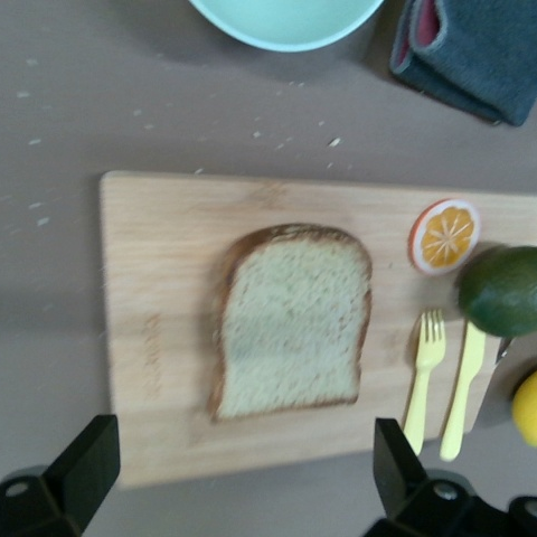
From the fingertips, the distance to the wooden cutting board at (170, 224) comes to 13.9 cm.
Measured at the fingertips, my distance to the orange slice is 21.7 cm.
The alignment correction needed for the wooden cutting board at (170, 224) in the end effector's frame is 5.3 cm left and 7.6 cm up.
